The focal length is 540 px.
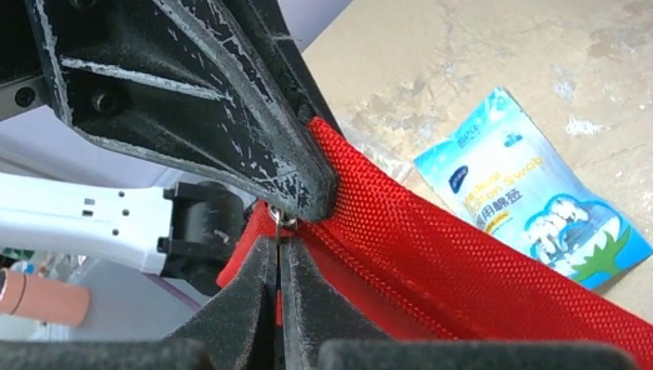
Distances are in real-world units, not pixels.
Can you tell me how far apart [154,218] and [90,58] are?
31.7cm

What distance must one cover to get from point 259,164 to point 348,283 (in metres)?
0.04

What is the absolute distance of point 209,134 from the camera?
137 millimetres

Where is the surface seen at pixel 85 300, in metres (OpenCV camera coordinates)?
(-0.383, 0.183, 0.829)

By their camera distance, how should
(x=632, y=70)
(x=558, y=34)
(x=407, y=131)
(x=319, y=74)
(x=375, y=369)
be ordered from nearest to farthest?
(x=375, y=369)
(x=632, y=70)
(x=558, y=34)
(x=407, y=131)
(x=319, y=74)

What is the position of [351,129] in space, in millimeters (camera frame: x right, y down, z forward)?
(24, -56, 556)

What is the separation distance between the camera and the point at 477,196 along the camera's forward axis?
0.42 metres

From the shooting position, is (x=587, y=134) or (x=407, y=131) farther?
(x=407, y=131)

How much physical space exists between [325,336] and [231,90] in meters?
0.07

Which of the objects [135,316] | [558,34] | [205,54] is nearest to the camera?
[205,54]

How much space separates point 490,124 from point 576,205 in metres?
0.10

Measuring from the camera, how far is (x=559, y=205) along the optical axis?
0.38m

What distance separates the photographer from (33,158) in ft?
2.37

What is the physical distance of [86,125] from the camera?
149 millimetres

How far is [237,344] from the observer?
0.246 ft

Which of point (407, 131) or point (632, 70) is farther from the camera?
point (407, 131)

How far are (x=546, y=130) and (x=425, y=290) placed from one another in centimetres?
33.0

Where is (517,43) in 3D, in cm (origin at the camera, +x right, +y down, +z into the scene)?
(15.8, -11.8, 46.6)

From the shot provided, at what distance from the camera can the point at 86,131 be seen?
147 mm

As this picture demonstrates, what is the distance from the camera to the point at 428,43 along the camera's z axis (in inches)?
21.11

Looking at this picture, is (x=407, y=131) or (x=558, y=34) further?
(x=407, y=131)

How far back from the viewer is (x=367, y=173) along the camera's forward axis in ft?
0.41

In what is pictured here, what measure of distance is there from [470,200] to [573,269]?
9.4cm
